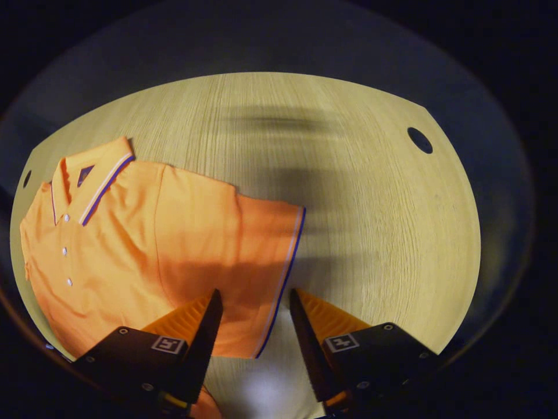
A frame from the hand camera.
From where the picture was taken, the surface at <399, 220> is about 6.6 inches away.
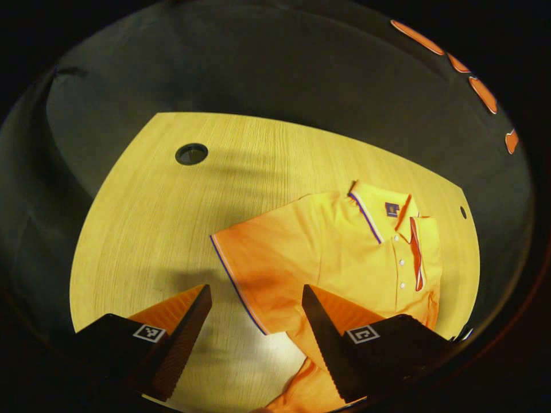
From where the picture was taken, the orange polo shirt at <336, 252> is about 9.2 inches away.
